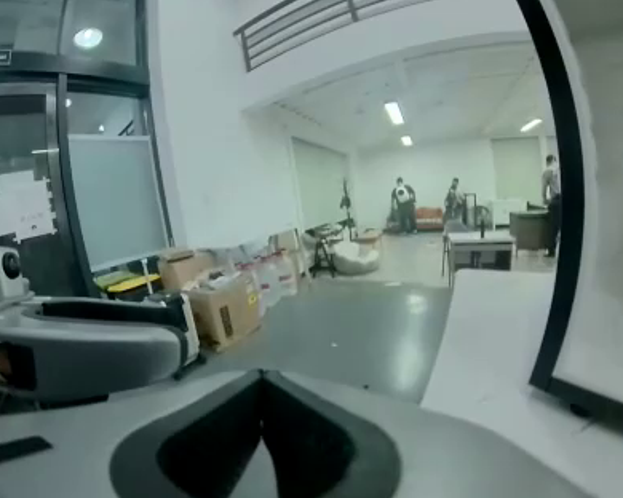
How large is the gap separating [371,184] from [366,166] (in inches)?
20.72

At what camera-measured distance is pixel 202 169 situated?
233.3cm

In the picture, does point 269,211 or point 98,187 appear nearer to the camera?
point 98,187

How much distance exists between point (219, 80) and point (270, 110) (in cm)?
106.6

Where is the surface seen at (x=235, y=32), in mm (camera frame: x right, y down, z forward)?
(-953, -3132, 2650)

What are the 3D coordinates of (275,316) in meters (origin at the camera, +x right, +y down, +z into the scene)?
(-0.332, 0.650, 2.224)

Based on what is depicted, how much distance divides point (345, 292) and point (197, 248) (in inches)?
65.68

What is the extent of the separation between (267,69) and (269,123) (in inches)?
36.34

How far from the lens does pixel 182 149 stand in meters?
2.101

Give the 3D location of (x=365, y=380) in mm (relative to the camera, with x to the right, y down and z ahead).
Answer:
(322, 741, 1275)

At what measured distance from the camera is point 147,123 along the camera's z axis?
202.0 cm

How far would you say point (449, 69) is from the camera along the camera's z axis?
2.615m

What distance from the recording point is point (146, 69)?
1839 mm

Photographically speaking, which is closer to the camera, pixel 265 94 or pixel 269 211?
pixel 265 94

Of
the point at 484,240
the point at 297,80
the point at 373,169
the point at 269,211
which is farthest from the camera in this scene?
the point at 373,169

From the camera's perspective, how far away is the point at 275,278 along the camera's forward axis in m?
2.536

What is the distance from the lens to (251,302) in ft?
6.356

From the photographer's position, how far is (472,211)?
6.047 metres

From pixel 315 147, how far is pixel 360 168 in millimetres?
2277

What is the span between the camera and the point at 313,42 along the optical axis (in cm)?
226.1

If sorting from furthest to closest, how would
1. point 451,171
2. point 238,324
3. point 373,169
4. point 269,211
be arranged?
point 373,169
point 451,171
point 269,211
point 238,324

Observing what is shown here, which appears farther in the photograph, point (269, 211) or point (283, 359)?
point (269, 211)

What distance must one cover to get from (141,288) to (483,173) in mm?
7480
